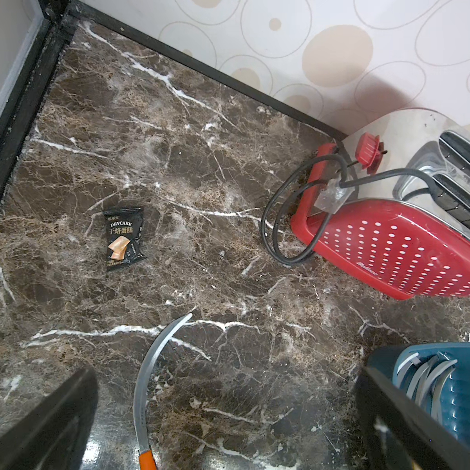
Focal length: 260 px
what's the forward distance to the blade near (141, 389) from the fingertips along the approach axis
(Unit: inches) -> 6.2 inches.
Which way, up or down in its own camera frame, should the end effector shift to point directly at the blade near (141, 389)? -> Down.
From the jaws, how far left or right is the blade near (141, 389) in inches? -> Left: 4.4 inches.
